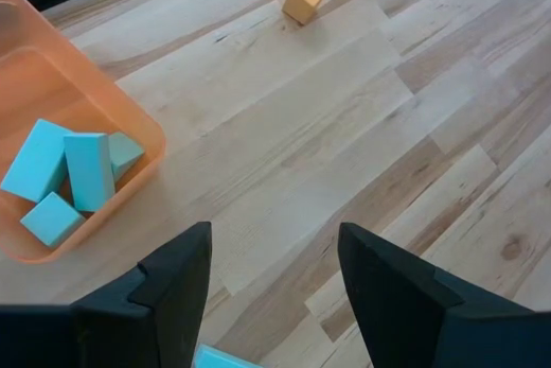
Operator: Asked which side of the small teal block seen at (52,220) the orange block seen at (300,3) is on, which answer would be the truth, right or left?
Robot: right
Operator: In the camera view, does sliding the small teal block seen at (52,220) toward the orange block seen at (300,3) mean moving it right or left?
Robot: right
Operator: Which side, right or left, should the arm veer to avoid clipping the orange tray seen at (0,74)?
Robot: right
